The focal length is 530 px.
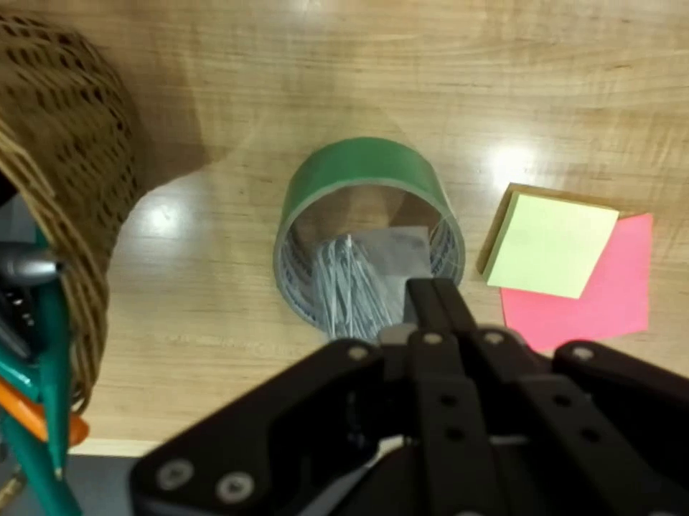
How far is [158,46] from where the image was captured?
0.226 meters

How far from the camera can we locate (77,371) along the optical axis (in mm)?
158

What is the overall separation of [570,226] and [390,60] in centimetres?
11.8

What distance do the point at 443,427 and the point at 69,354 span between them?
0.368 ft

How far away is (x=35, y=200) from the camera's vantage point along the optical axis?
13.2 centimetres

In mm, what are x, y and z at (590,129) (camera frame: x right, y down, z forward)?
(113, -59, 243)

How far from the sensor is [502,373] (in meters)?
0.111

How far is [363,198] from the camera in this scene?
26.0 centimetres

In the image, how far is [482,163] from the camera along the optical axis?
0.826 feet

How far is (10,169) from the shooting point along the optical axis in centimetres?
12.8

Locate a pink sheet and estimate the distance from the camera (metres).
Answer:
(611, 309), 0.293 metres

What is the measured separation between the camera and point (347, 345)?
120mm

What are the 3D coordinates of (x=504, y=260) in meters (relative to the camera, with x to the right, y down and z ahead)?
(0.080, 0.001, 0.266)

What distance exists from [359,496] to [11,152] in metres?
0.113

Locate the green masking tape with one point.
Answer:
[367, 165]

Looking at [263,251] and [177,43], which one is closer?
[177,43]

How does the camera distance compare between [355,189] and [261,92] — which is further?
[355,189]

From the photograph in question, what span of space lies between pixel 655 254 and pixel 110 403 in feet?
1.095

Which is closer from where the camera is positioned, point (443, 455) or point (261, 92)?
point (443, 455)
